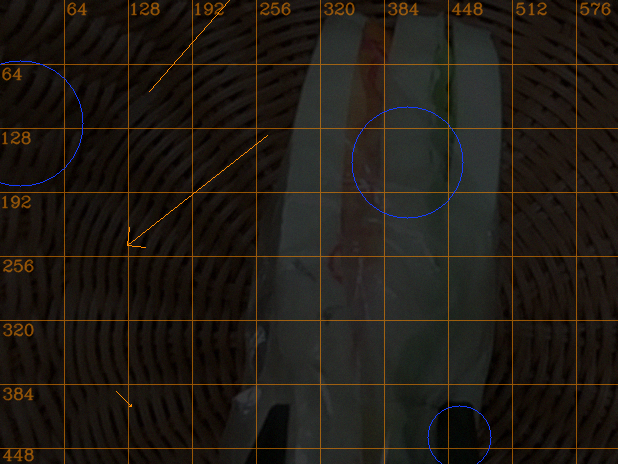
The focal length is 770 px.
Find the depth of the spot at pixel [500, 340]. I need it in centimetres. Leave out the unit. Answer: 23.5
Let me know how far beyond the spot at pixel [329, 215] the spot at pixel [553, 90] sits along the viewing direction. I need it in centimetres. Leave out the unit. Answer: 5.1
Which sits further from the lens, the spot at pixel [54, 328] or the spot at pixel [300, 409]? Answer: spot at pixel [54, 328]
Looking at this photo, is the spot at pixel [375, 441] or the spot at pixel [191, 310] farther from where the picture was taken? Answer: spot at pixel [191, 310]
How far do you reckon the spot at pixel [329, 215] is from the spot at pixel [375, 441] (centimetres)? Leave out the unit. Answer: 4.9
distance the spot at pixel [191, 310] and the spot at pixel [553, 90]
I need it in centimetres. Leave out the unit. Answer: 13.1
